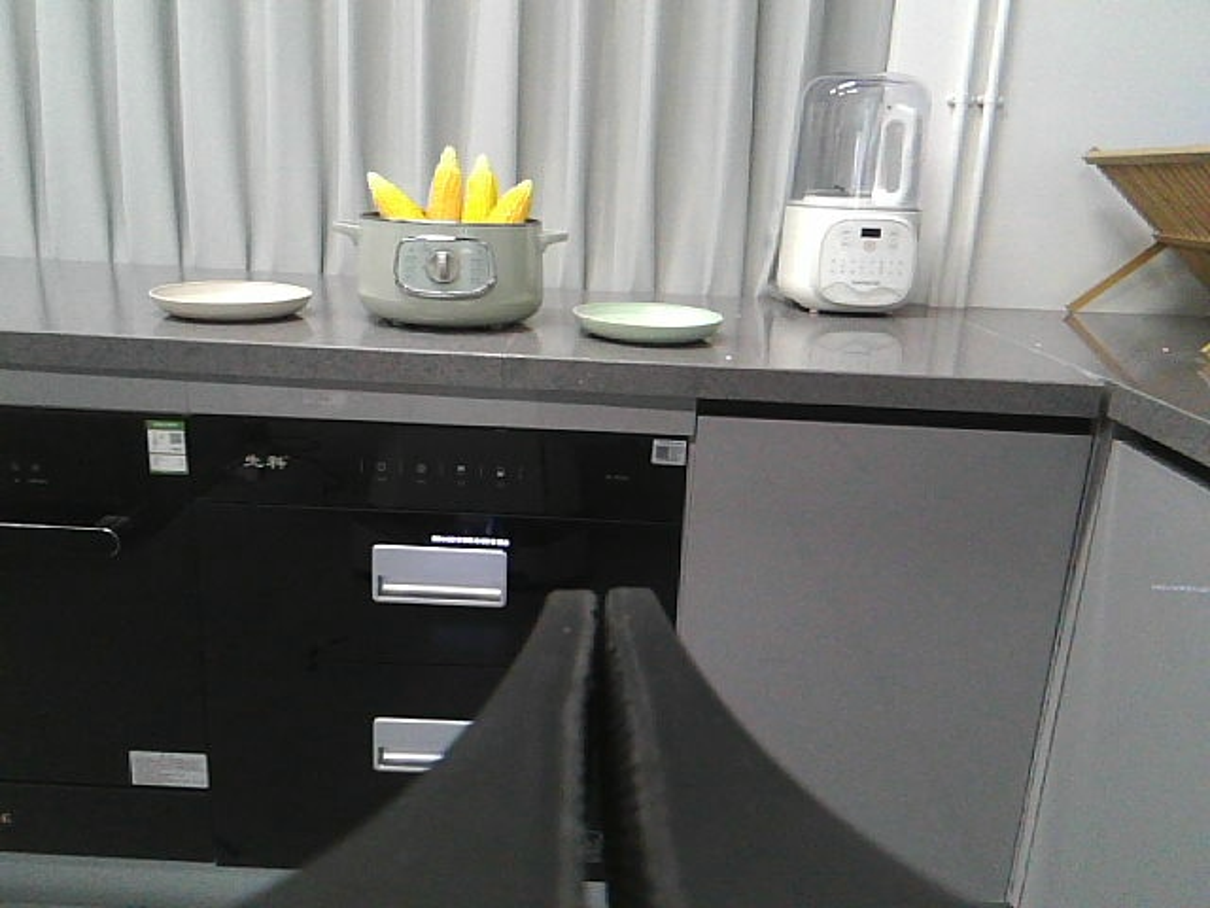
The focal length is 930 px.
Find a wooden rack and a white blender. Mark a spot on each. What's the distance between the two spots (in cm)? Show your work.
Wooden rack: pixel (1154, 190), depth ≈ 146.1 cm
White blender: pixel (855, 190), depth ≈ 150.5 cm
Gap in the image plane ≈ 44.8 cm
Depth gap = 150.5 − 146.1 = 4.4 cm
Distance = √(gap in the image plane² + depth gap²) = √(44.8² + 4.4²) = 45.0 cm
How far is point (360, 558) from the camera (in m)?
1.151
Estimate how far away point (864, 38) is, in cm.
160.1
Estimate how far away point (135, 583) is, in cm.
115.5
